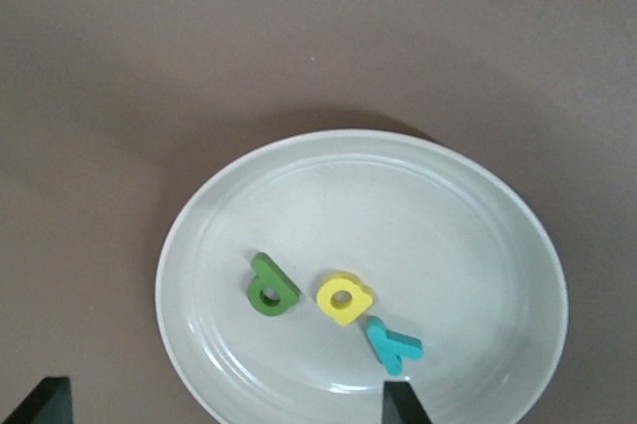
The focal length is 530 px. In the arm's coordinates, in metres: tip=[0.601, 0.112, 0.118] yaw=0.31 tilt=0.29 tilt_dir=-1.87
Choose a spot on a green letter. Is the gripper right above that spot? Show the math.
Green letter: at (270, 286)
Where the gripper would land: (281, 238)
Error right in the picture ≈ -0.005 m
Error up in the picture ≈ -0.026 m
Picture right, in the arm's axes = (cos(yaw), sin(yaw)) = (cos(0.31), sin(0.31)) = (0.952, 0.305)
Picture up, in the arm's axes = (-sin(yaw), cos(yaw)) = (-0.305, 0.952)
Move = error right * picture right + error up * picture up = -0.005 * (0.952, 0.305) + (-0.026) * (-0.305, 0.952) = (0.003, -0.026) m
Goal = tip + move = (0.601, 0.112) + (0.003, -0.026) = (0.604, 0.086) m
Distance to move = sqrt(0.003^2 + (-0.026)^2) = 0.026 m
Lined up (within 0.02 m)? 0.026 >= 0.02, so no
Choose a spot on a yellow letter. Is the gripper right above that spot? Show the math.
Yellow letter: at (344, 297)
Where the gripper would land: (281, 238)
Error right in the picture ≈ 0.033 m
Error up in the picture ≈ -0.032 m
Picture right, in the arm's axes = (cos(yaw), sin(yaw)) = (cos(0.31), sin(0.31)) = (0.952, 0.305)
Picture up, in the arm's axes = (-sin(yaw), cos(yaw)) = (-0.305, 0.952)
Move = error right * picture right + error up * picture up = 0.033 * (0.952, 0.305) + (-0.032) * (-0.305, 0.952) = (0.041, -0.020) m
Goal = tip + move = (0.601, 0.112) + (0.041, -0.020) = (0.642, 0.092) m
Distance to move = sqrt(0.041^2 + (-0.020)^2) = 0.046 m
Lined up (within 0.02 m)? 0.046 >= 0.02, so no
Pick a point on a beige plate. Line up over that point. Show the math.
Beige plate: at (509, 213)
Where the gripper would land: (281, 238)
Error right in the picture ≈ 0.103 m
Error up in the picture ≈ 0.026 m
Picture right, in the arm's axes = (cos(yaw), sin(yaw)) = (cos(0.31), sin(0.31)) = (0.952, 0.305)
Picture up, in the arm's axes = (-sin(yaw), cos(yaw)) = (-0.305, 0.952)
Move = error right * picture right + error up * picture up = 0.103 * (0.952, 0.305) + 0.026 * (-0.305, 0.952) = (0.090, 0.056) m
Goal = tip + move = (0.601, 0.112) + (0.090, 0.056) = (0.691, 0.168) m
Distance to move = sqrt(0.090^2 + 0.056^2) = 0.106 m
Already lined up (within 0.02 m)? 0.106 >= 0.02, so no
